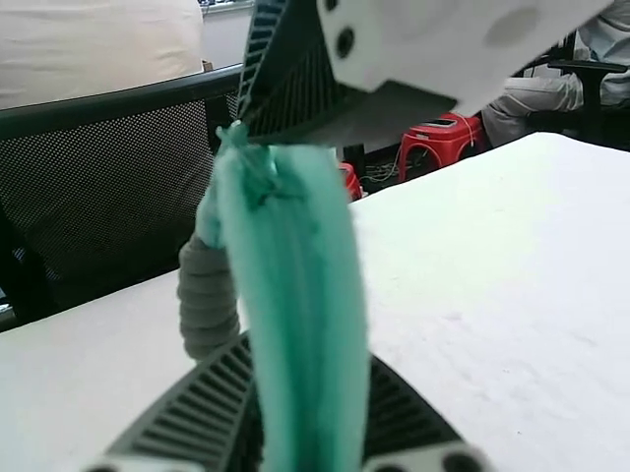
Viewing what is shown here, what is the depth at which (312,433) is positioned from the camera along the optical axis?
9.3cm

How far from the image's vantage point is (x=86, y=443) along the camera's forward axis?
1.022ft

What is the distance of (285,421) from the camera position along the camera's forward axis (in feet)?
0.31

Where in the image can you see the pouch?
(295, 325)

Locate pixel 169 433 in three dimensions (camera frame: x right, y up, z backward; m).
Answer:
(-0.029, -0.040, -0.088)

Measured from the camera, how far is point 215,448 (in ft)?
0.28

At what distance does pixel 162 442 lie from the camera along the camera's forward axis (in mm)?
86

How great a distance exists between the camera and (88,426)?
32.5cm

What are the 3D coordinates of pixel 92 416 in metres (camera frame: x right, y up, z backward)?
(-0.166, -0.137, -0.331)

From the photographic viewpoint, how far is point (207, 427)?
0.289 feet

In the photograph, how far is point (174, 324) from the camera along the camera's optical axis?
401 millimetres
